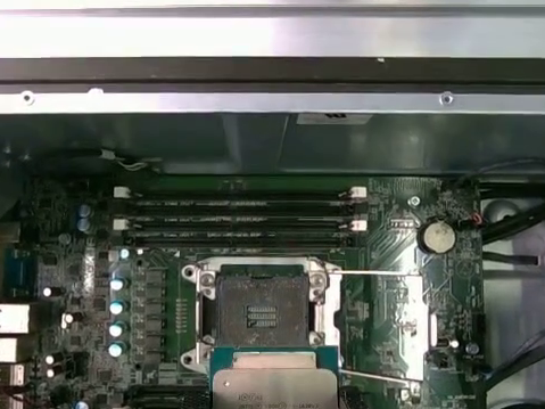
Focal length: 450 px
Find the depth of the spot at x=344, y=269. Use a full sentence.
Seen from the camera, the spot at x=344, y=269 lies at a depth of 0.292 m.

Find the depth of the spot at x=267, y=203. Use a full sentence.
Seen from the camera, the spot at x=267, y=203 lies at a depth of 0.294 m.

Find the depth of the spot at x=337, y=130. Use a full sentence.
Seen from the camera, the spot at x=337, y=130 lies at a depth of 0.207 m.

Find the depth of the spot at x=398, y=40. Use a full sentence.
Seen from the camera, the spot at x=398, y=40 lies at a depth of 0.329 m.

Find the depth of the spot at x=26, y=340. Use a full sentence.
Seen from the camera, the spot at x=26, y=340 lies at a depth of 0.260 m.

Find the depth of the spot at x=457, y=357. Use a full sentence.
Seen from the camera, the spot at x=457, y=357 lies at a depth of 0.288 m.

